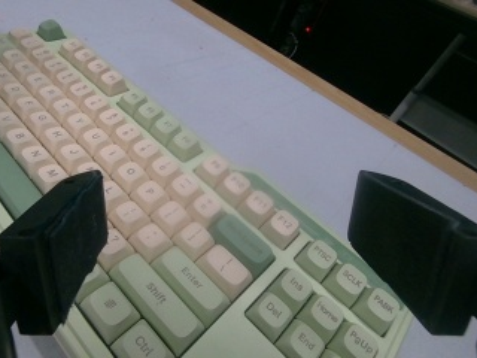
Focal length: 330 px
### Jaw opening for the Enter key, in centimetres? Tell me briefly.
Width-wise, the Enter key comes in at 1.6 cm.

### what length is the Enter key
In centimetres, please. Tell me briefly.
In real life, the Enter key is about 3.9 cm long.

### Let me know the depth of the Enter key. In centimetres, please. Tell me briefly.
The range from the camera to the Enter key is 15.9 cm.

